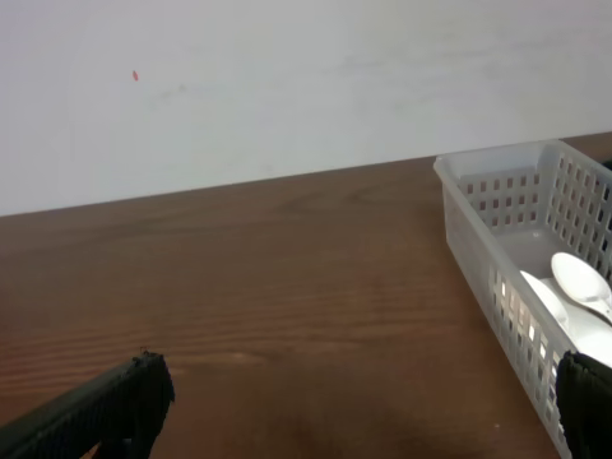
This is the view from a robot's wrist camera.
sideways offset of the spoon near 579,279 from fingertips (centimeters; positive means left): -18.1
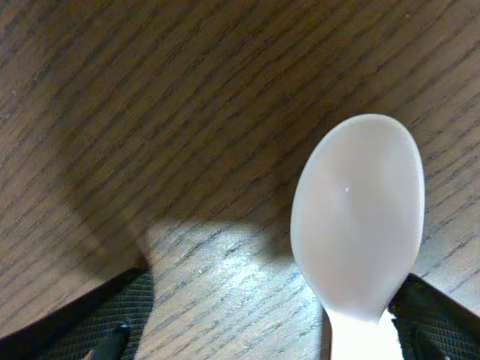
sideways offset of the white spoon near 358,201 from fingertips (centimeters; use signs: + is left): -2.1
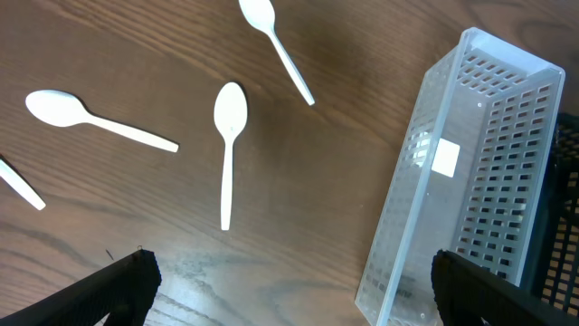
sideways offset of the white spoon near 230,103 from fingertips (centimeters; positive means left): 7.2
